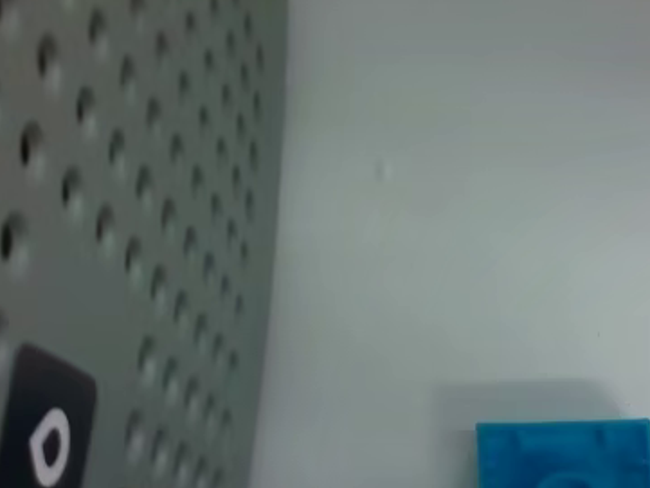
How far is the spot at (469, 386) from where the picture was taken in centimetres? Just the number.

22

What's the range from the camera to the spot at (627, 328) in centimetres? Just the number.

22

camera to the spot at (488, 188) distance pls
I need it in centimetres. Just the number.

23

Identify the one closer to the camera: the spot at (13, 307) or the spot at (379, 294).

spot at (13, 307)

Please give distance of the spot at (406, 105) from the spot at (379, 294). I need it in centimetres. Just the number.

4

